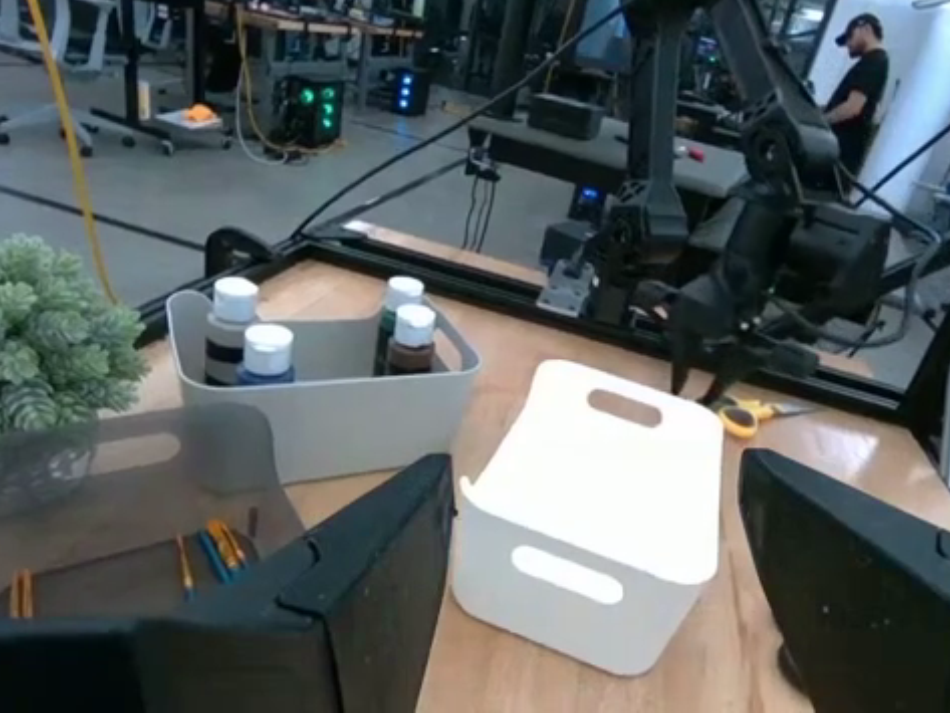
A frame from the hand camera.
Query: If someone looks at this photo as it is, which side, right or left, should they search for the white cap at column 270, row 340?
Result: Left.
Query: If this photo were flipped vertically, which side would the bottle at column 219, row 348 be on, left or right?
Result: Left.
